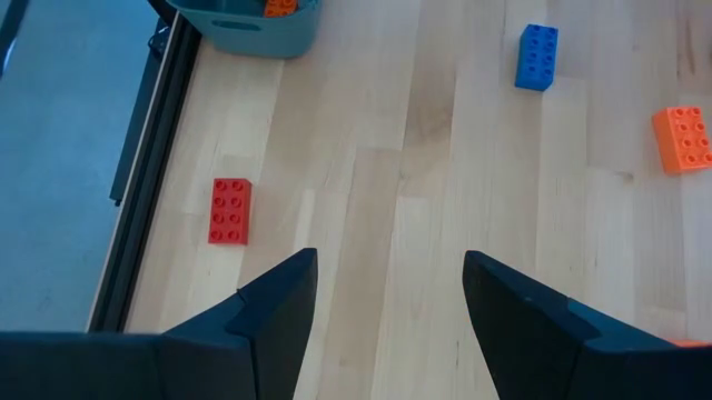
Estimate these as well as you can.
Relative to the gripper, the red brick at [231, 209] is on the left.
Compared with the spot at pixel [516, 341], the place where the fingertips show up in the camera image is higher.
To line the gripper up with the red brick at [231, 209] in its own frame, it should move 134 mm left and 68 mm down.
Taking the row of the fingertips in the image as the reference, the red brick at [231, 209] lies above it.
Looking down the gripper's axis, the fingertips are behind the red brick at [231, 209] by 228 mm.
